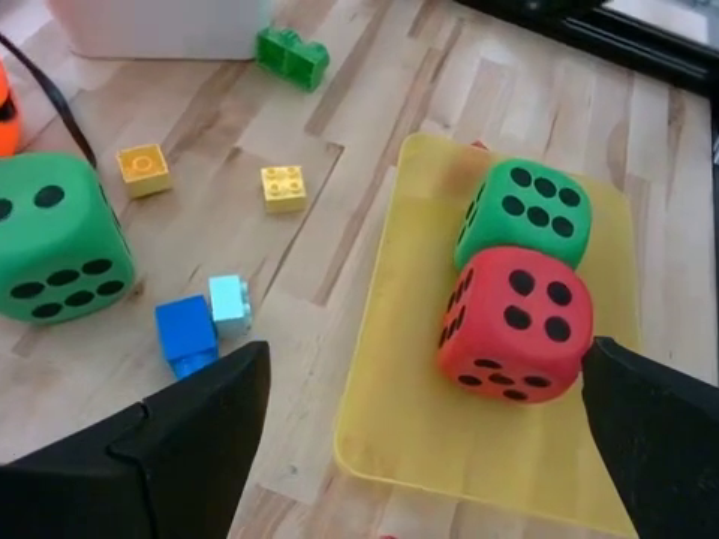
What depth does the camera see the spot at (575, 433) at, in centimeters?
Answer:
Roughly 34.5 cm.
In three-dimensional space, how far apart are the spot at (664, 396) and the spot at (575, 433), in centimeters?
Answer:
Roughly 30.9 cm in a straight line.
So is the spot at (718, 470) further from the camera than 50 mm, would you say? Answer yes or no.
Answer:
yes
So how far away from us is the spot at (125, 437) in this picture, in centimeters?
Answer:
It's roughly 6.5 cm from the lens.
